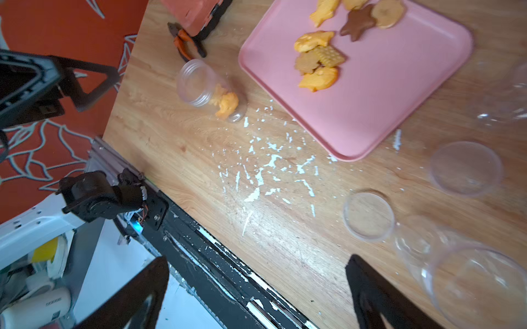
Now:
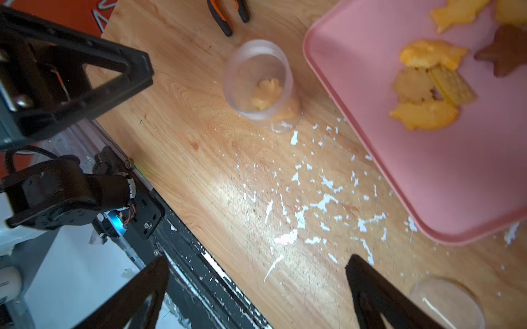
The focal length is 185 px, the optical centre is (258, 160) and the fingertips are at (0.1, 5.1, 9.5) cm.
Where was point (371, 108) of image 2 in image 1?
[288, 86]
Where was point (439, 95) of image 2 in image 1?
[323, 64]
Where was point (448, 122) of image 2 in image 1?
[333, 79]
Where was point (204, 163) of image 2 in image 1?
[190, 159]
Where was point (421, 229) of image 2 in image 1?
[338, 158]
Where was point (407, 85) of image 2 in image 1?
[303, 64]
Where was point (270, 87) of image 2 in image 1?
[216, 89]
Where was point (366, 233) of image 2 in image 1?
[304, 174]
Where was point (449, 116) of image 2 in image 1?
[331, 74]
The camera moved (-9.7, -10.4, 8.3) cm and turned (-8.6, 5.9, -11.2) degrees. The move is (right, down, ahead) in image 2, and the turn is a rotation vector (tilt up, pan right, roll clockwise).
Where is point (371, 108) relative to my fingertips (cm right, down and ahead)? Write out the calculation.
In image 1: (288, 86)
Lens distortion: small
Without the rotation = (288, 86) rotated by (8.6, -5.9, 11.2) degrees = (288, 59)
Disparity in x = 288 - 371 = -83 px
Pixels from centre = 288 - 258 = 30 px
Depth = (focal length * move right - pixels from centre * move ahead) / disparity = (185 * (-9.7) - 30 * 8.3) / (-83) = (-1794.5 - 249) / (-83) = -2043.5 / (-83) = 24.6 cm
Right of the camera: about 15.2 cm
Down from the camera: about -6.4 cm
From the fingertips = (right, down, depth) - fingertips = (15.2, -6.4, 24.6) - (0.1, 5.1, 9.5) = (15.1, -11.5, 15.1) cm
Is that point where the fingertips would close? no
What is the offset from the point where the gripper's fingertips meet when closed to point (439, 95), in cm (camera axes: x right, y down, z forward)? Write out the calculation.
In image 1: (323, 64)
Lens distortion: small
Without the rotation = (323, 64) rotated by (8.6, -5.9, 11.2) degrees = (328, 44)
Disparity in x = 328 - 439 = -111 px
Pixels from centre = 328 - 258 = 70 px
Depth = (focal length * move right - pixels from centre * move ahead) / disparity = (185 * (-9.7) - 70 * 8.3) / (-111) = (-1794.5 - 581) / (-111) = -2375.5 / (-111) = 21.4 cm
Right of the camera: about 21.1 cm
Down from the camera: about -7.0 cm
From the fingertips = (right, down, depth) - fingertips = (21.1, -7.0, 21.4) - (0.1, 5.1, 9.5) = (21.0, -12.1, 11.9) cm
Is that point where the fingertips would close? no
